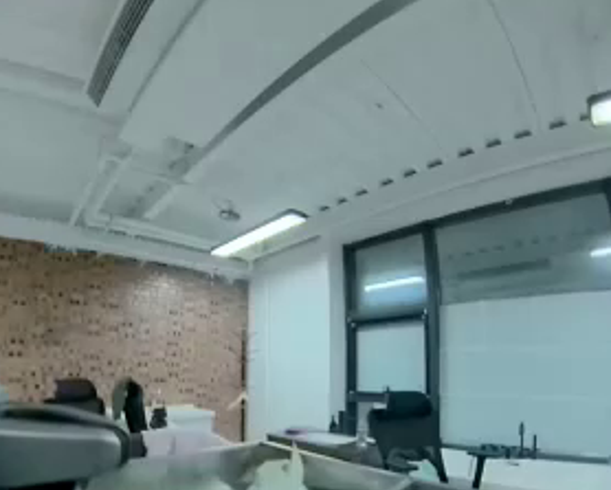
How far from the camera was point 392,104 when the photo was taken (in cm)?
227.3

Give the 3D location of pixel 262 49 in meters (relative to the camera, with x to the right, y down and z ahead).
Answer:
(-0.166, -0.889, 1.493)

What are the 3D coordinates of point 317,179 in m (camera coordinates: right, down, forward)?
(0.109, -0.585, 3.071)

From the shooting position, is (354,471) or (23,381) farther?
(23,381)

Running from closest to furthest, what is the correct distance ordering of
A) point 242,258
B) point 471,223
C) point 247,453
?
point 247,453 < point 471,223 < point 242,258

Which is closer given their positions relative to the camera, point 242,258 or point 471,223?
point 471,223

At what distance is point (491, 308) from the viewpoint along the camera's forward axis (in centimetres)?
266.0

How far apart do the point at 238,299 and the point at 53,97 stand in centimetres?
315.7

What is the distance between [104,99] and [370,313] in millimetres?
2826

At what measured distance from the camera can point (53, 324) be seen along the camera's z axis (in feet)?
8.818

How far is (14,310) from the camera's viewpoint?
2.460 m

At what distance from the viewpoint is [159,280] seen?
3.636 m

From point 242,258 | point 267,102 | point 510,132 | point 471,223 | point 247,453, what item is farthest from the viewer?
point 242,258

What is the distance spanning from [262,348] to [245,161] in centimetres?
228.7

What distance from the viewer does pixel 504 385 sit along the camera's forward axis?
2373mm

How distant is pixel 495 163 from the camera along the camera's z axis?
2607 mm

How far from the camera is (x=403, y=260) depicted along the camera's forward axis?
10.917 ft

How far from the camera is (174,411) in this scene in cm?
289.9

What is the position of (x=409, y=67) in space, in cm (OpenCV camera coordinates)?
(61.6, -106.5, 198.2)

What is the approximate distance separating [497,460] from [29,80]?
13.197 ft

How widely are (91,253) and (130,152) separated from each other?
1707mm

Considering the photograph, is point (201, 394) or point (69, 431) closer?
point (69, 431)

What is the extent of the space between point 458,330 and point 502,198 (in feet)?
3.838
